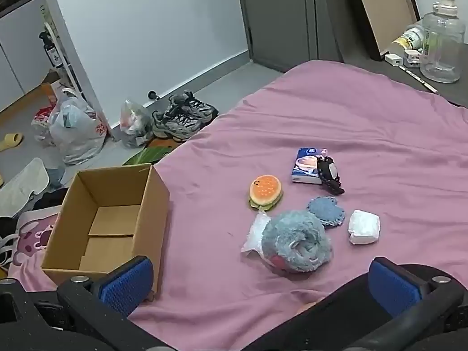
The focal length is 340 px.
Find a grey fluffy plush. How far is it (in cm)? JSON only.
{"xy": [294, 235], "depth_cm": 39.5}
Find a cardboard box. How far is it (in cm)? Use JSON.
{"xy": [114, 213], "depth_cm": 56.4}
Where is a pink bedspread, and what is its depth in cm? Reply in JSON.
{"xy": [466, 199], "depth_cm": 46.3}
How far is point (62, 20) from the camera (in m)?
1.087
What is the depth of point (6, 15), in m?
1.594
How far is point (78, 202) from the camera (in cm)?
51.4
